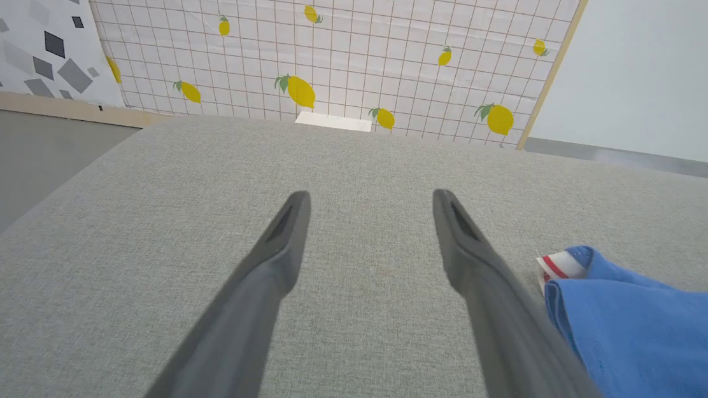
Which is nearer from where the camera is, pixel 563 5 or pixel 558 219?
pixel 558 219

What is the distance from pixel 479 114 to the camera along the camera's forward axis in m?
0.880

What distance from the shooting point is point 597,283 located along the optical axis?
0.190 meters

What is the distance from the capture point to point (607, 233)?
0.939ft

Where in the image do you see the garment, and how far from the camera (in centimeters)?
(659, 336), 17.8 centimeters

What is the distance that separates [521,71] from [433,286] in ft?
2.631

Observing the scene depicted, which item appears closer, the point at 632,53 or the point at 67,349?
the point at 67,349

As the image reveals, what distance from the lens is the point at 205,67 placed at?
0.869 metres

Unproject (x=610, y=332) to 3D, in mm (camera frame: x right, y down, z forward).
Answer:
(148, 78, 175)

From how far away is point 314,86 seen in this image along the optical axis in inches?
34.50

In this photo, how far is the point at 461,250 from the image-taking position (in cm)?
8.0

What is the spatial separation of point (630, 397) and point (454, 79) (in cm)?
80.6

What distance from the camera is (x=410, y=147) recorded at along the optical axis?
1.315ft

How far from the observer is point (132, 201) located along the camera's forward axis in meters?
0.280

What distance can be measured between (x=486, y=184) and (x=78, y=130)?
1293 millimetres

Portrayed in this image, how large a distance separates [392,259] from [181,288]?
15.1cm

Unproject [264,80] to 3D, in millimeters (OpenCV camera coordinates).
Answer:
(-260, -347, 879)

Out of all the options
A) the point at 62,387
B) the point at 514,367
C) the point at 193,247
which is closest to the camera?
the point at 514,367
